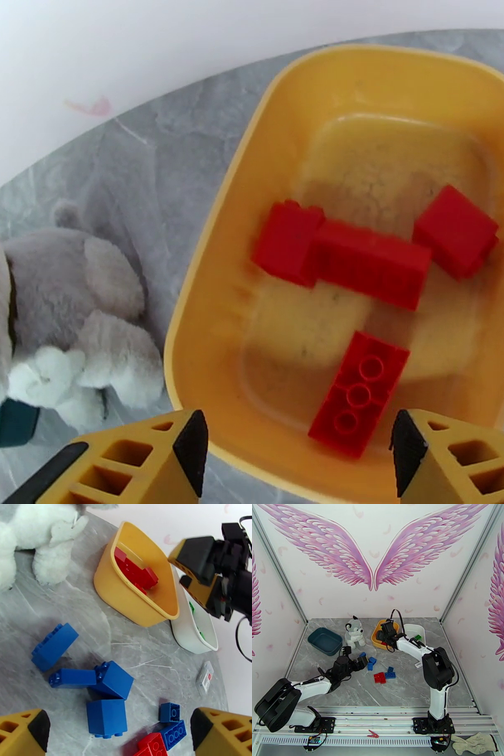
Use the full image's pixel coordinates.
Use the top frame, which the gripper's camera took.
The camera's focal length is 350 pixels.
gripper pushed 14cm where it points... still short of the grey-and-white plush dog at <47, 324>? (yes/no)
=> No
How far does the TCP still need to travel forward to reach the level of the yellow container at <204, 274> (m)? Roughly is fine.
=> Around 0.10m
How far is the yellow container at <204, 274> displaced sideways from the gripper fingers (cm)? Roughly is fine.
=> 5cm left
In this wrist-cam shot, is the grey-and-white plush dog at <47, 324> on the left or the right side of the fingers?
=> Left
